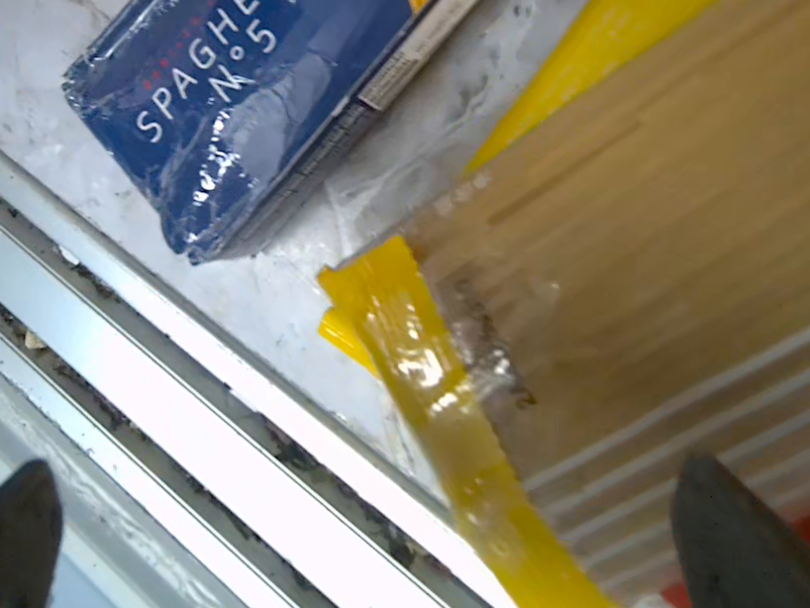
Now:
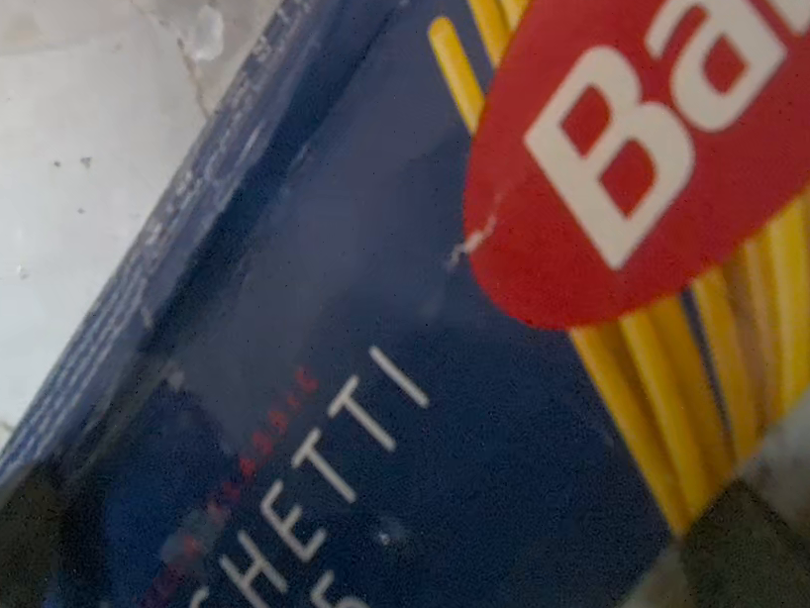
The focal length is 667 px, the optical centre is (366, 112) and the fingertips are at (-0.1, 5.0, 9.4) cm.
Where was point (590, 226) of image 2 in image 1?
out of view
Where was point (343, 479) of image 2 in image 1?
out of view
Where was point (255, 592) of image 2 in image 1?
[222, 34]
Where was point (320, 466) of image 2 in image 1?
out of view
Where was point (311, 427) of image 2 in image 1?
out of view
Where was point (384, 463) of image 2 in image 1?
out of view
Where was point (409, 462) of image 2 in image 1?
out of view
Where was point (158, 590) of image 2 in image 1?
[176, 43]
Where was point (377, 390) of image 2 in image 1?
out of view
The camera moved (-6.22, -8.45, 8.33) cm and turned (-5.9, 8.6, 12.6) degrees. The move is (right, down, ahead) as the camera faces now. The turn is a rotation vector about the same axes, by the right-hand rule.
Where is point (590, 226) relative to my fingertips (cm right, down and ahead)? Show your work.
Match in image 1: out of view, so can't triangulate
Depth by eye ≈ 7.0 cm
Right of the camera = (x - centre x) * depth / focal length = (590 - 366) * 7.0 / 667 = 2.4 cm
Down from the camera = (y - centre y) * depth / focal length = (226 - 112) * 7.0 / 667 = 1.2 cm
From the fingertips = (right, down, depth) - fingertips = (2.4, 1.2, 7.0) - (-0.1, 5.0, 9.4) = (2.5, -3.8, -2.4) cm
Is that point where the fingertips would close? no
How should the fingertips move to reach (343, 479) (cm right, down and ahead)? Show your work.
Match in image 1: out of view, so can't triangulate
Depth by eye ≈ 7.7 cm
Right of the camera ≈ -0.3 cm
Down from the camera ≈ 4.0 cm
From the fingertips = (right, down, depth) - fingertips = (-0.3, 4.0, 7.7) - (-0.1, 5.0, 9.4) = (-0.2, -1.0, -1.7) cm
Is that point where the fingertips would close? maybe
